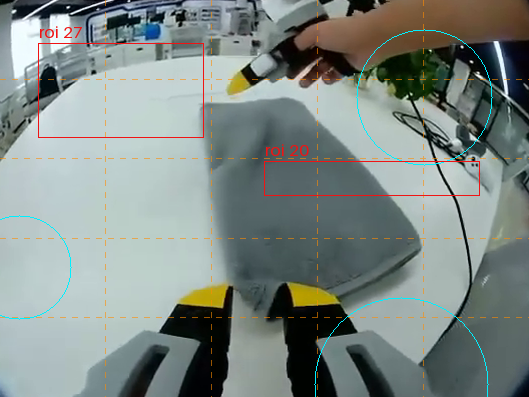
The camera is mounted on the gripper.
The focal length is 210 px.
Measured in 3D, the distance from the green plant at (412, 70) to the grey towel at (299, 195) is 26.6 inches.
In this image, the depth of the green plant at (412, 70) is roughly 18.9 inches.
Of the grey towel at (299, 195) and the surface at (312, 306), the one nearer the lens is the surface at (312, 306).
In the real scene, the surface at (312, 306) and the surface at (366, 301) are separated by 4.3 inches, point to point.
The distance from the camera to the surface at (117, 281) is 5.4 inches.
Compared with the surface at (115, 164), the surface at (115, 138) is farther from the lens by 1.6 inches.
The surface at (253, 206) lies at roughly 7.8 inches from the camera.
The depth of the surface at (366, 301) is 6.2 inches.
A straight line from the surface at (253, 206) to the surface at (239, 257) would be 2.1 inches long.
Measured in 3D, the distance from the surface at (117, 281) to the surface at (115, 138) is 9.7 inches.
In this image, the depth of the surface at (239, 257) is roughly 6.4 inches.
